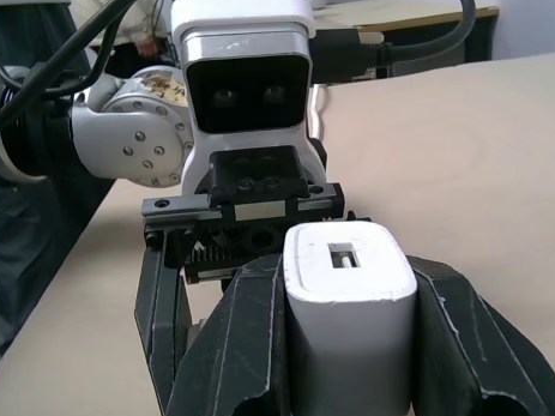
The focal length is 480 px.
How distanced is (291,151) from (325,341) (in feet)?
0.37

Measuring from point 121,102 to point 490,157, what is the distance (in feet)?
0.87

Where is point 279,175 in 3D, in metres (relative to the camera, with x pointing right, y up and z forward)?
(0.001, 0.011, 0.168)

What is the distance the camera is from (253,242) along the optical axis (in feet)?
0.56

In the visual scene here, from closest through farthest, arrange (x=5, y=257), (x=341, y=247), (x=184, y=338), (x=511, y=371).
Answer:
1. (x=511, y=371)
2. (x=341, y=247)
3. (x=184, y=338)
4. (x=5, y=257)

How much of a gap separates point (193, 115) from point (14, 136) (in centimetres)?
15.1

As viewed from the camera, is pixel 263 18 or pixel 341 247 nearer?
pixel 341 247

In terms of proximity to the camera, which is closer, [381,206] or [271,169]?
[271,169]

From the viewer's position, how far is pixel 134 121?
0.26 metres

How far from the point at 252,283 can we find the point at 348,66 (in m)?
0.11

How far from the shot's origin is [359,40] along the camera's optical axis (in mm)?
167

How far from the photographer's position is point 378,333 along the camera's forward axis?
0.239 feet

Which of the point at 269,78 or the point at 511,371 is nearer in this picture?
the point at 511,371

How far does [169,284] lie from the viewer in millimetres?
152

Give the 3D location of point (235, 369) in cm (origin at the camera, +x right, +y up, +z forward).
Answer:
(-0.5, -2.1, 6.0)

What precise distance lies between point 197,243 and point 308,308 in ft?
0.34

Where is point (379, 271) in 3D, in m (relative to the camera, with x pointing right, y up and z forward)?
(0.017, -0.011, 0.078)

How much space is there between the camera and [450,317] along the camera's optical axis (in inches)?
2.63

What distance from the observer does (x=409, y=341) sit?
75 mm

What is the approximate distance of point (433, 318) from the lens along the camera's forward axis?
0.229 feet

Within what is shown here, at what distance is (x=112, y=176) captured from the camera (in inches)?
11.26

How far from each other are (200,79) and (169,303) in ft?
0.23

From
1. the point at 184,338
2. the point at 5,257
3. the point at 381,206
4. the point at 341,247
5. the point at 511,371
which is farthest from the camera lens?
the point at 5,257
